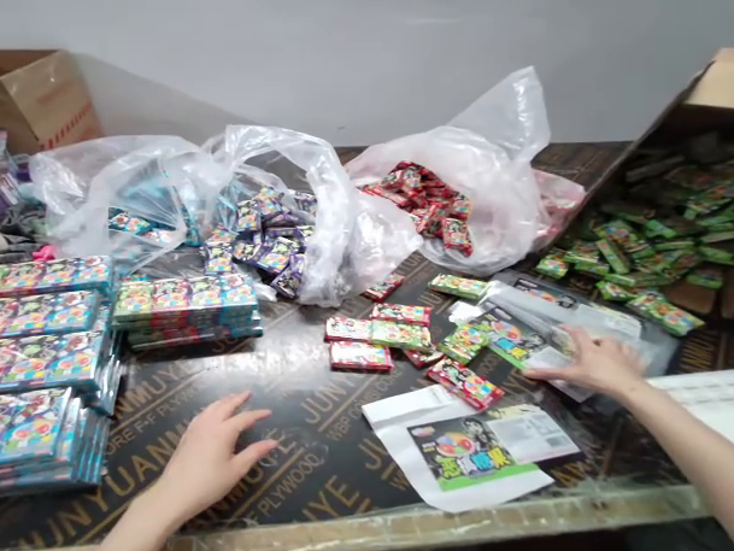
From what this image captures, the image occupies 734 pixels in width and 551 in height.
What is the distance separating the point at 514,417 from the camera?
21.28 inches

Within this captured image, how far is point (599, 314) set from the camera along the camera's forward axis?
28.66 inches

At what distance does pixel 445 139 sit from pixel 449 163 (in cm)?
5.9

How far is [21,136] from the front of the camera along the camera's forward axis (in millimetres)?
587

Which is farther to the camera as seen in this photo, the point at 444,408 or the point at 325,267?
the point at 325,267

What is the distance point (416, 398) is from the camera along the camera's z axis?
52.4cm

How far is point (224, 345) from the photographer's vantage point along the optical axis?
0.524 m

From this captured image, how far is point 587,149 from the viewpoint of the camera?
4.755 ft

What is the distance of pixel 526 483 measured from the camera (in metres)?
0.477

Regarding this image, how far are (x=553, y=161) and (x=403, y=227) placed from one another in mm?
938

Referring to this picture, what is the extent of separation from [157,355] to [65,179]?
0.460 meters

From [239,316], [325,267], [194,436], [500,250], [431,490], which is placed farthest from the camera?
[500,250]

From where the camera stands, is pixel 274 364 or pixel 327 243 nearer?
pixel 274 364

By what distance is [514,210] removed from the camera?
27.80 inches

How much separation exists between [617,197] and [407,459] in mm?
823

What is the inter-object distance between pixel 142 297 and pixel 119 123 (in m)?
1.062

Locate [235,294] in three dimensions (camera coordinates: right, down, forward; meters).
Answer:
(-0.182, 0.035, 0.498)

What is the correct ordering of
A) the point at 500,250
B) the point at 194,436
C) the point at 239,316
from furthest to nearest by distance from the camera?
the point at 500,250, the point at 239,316, the point at 194,436

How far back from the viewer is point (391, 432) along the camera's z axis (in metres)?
0.481

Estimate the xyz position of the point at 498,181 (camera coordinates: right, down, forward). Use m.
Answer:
(0.205, -0.208, 0.701)

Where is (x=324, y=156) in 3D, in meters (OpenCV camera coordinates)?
(-0.070, -0.247, 0.593)

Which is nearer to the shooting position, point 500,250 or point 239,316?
point 239,316

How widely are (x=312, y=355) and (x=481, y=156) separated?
1.707ft
